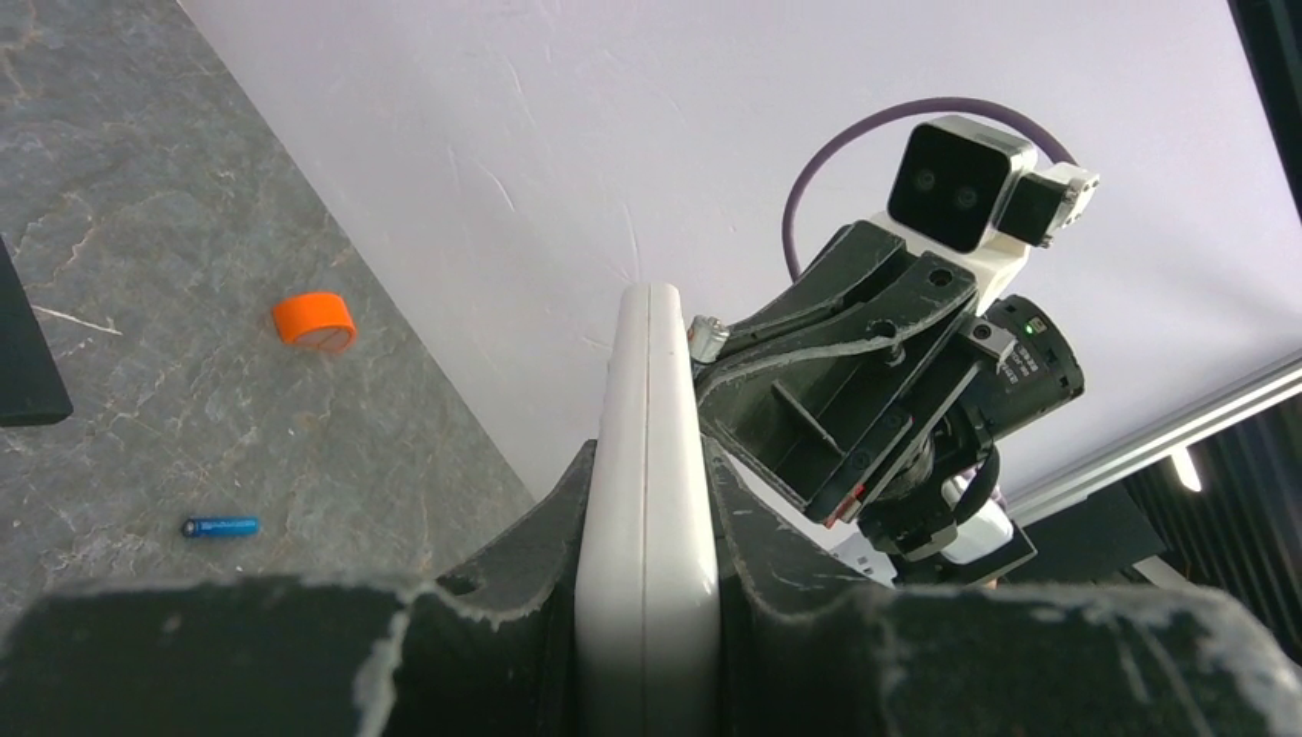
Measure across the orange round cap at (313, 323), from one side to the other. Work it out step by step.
Physical size ≈ 4.4 cm
Edge pixels: (313, 294), (313, 347)
Size in the image = 347 - 294 = 53 px
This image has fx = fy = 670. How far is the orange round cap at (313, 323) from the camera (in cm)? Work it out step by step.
Depth = focal length × physical size / size in the image = 670 × 4.4 / 53 = 55.6 cm
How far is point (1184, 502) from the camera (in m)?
3.872
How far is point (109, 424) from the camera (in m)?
0.356
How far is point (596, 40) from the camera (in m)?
0.700
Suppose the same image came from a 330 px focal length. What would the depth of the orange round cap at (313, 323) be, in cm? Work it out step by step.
Depth = focal length × physical size / size in the image = 330 × 4.4 / 53 = 27.4 cm
